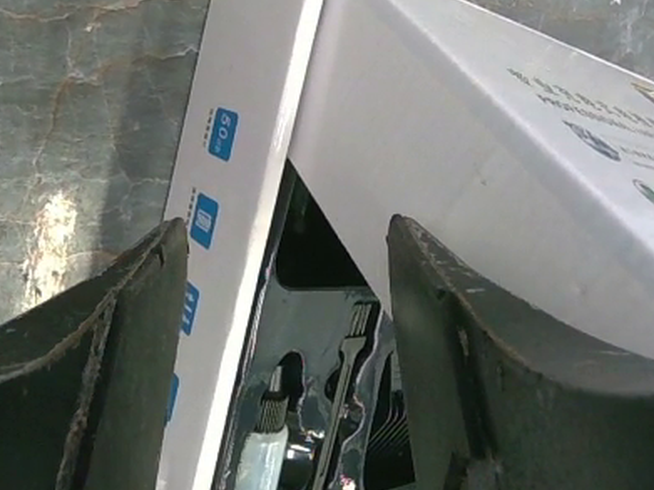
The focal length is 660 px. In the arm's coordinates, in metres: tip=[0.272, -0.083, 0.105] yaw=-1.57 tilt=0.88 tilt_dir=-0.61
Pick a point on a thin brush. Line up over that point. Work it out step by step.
Thin brush: at (335, 405)
Where the gripper would land: (128, 156)
Error right in the image: about 0.055 m
Error up in the image: about -0.091 m
Image right, in the arm's axes = (cos(yaw), sin(yaw)) = (cos(-1.57), sin(-1.57)) = (0.001, -1.000)
Image up, in the arm's axes = (-sin(yaw), cos(yaw)) = (1.000, 0.001)
Move = error right * image right + error up * image up = 0.055 * (0.001, -1.000) + (-0.091) * (1.000, 0.001) = (-0.091, -0.055) m
Target = tip + move = (0.272, -0.083) + (-0.091, -0.055) = (0.181, -0.138) m
Length of the move = sqrt((-0.091)^2 + (-0.055)^2) = 0.106 m
Lined up already (within 0.02 m)? 0.106 >= 0.02, so no
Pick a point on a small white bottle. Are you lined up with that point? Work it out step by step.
Small white bottle: at (260, 469)
Where the gripper would land: (128, 156)
Error right in the image: about 0.022 m
Error up in the image: about -0.102 m
Image right, in the arm's axes = (cos(yaw), sin(yaw)) = (cos(-1.57), sin(-1.57)) = (0.001, -1.000)
Image up, in the arm's axes = (-sin(yaw), cos(yaw)) = (1.000, 0.001)
Move = error right * image right + error up * image up = 0.022 * (0.001, -1.000) + (-0.102) * (1.000, 0.001) = (-0.102, -0.022) m
Target = tip + move = (0.272, -0.083) + (-0.102, -0.022) = (0.170, -0.105) m
Length of the move = sqrt((-0.102)^2 + (-0.022)^2) = 0.104 m
Lined up (within 0.02 m)? 0.104 >= 0.02, so no
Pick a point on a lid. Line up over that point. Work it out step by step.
Lid: at (502, 148)
Where the gripper would land: (128, 156)
Error right in the image: about 0.031 m
Error up in the image: about 0.021 m
Image right, in the arm's axes = (cos(yaw), sin(yaw)) = (cos(-1.57), sin(-1.57)) = (0.001, -1.000)
Image up, in the arm's axes = (-sin(yaw), cos(yaw)) = (1.000, 0.001)
Move = error right * image right + error up * image up = 0.031 * (0.001, -1.000) + 0.021 * (1.000, 0.001) = (0.021, -0.031) m
Target = tip + move = (0.272, -0.083) + (0.021, -0.031) = (0.293, -0.114) m
Length of the move = sqrt(0.021^2 + (-0.031)^2) = 0.037 m
Lined up already (within 0.02 m)? 0.037 >= 0.02, so no
